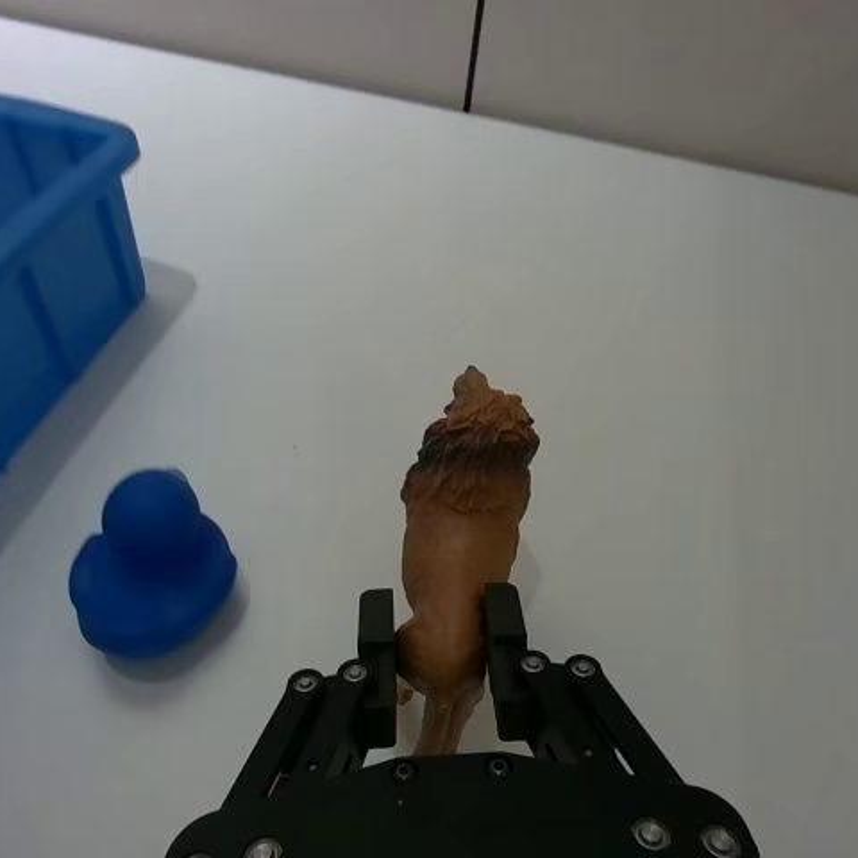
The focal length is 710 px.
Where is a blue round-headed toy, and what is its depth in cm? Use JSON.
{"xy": [149, 580], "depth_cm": 19.2}
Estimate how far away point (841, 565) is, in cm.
25.3
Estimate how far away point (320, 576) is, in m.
0.234
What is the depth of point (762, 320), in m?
0.341
